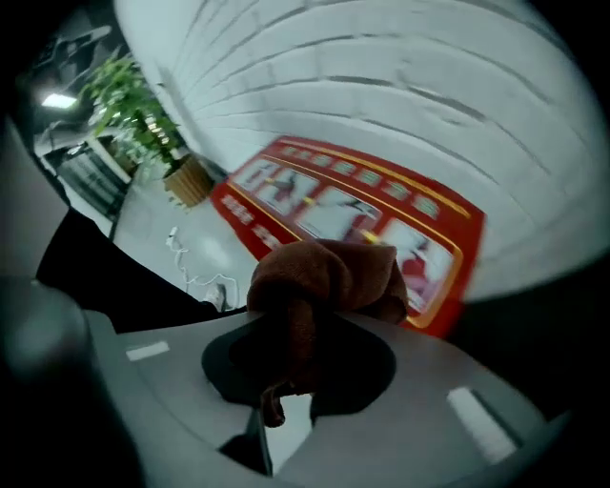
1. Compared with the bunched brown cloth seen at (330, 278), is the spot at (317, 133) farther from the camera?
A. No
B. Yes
B
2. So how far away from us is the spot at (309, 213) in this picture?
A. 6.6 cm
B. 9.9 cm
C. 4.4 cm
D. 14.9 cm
D
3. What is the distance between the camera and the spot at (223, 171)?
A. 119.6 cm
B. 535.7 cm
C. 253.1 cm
A
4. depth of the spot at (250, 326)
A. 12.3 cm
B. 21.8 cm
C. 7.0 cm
C
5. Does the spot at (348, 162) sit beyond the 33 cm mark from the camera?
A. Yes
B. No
B
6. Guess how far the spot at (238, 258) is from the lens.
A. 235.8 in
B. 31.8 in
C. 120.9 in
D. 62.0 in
B
